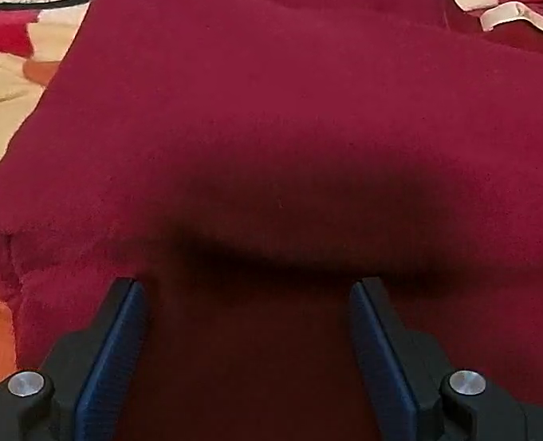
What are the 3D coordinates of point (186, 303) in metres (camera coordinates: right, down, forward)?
(-0.023, 0.023, 0.131)

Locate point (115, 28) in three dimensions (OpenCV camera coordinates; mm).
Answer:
(-62, -75, 176)

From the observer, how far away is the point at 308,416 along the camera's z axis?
117mm

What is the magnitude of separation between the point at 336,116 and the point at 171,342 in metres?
0.082

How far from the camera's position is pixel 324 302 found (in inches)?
5.24

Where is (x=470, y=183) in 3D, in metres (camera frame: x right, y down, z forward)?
(0.059, -0.010, 0.136)

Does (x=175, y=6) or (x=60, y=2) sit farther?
(x=60, y=2)

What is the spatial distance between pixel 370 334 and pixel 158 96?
0.327 ft

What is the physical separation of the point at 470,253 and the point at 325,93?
2.69 inches

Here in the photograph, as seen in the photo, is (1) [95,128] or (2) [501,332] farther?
(1) [95,128]

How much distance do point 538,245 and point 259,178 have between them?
0.085m

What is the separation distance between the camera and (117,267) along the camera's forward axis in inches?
4.96

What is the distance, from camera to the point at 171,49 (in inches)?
6.60

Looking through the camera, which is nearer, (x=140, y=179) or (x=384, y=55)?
(x=140, y=179)

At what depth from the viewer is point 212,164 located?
13.8cm

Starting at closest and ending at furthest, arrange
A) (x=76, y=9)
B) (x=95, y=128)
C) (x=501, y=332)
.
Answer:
1. (x=501, y=332)
2. (x=95, y=128)
3. (x=76, y=9)

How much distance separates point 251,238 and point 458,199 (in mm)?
60

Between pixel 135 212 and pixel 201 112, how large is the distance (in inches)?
1.53

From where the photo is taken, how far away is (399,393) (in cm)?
8.4

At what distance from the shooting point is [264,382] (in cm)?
12.2

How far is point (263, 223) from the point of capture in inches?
5.33

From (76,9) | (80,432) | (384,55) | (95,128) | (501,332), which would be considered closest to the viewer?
(80,432)

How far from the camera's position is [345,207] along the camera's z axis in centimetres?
13.7
